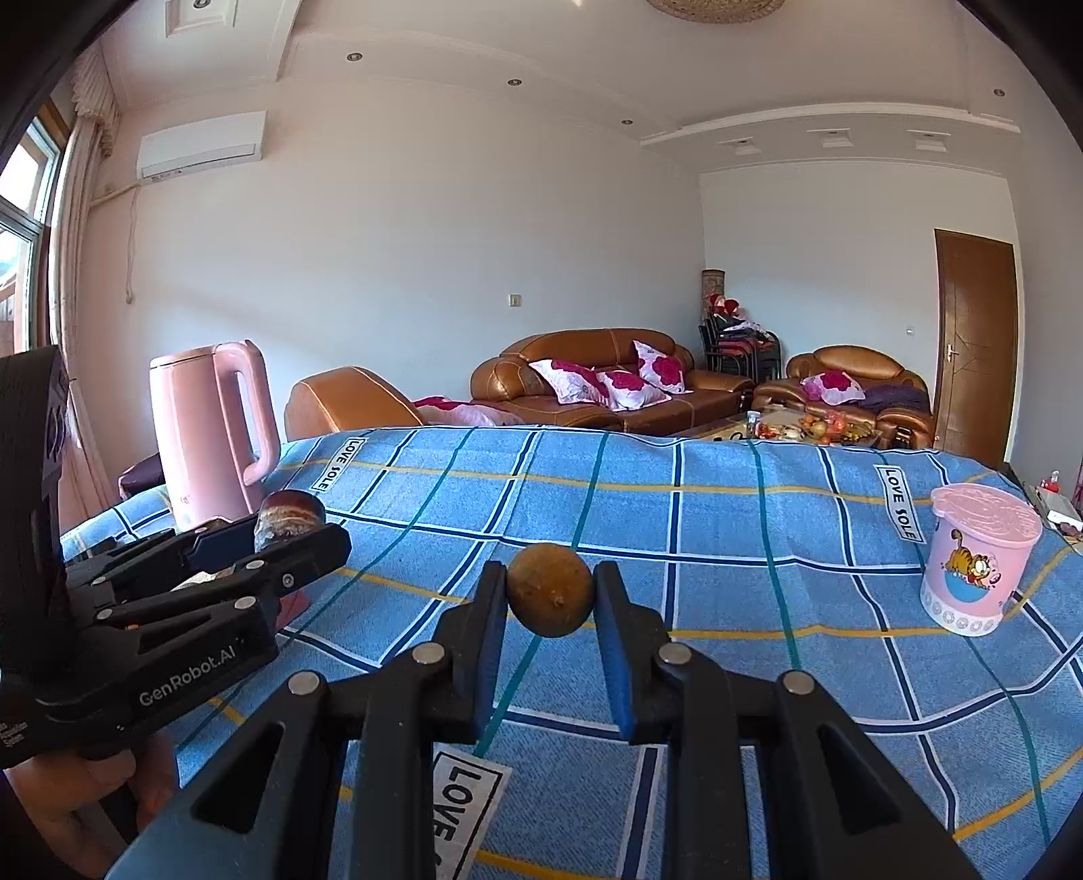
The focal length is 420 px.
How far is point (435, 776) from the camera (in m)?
0.145
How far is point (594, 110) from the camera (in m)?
2.521
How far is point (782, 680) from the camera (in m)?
0.064
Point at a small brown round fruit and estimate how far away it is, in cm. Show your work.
Pixel: (550, 598)
Edges: (550, 543), (550, 638)
Apparent size = 638 - 543 = 95 px
True size ≈ 2.7 cm
Distance = focal length × true size / apparent size = 420 × 2.7 / 95 = 11.9 cm
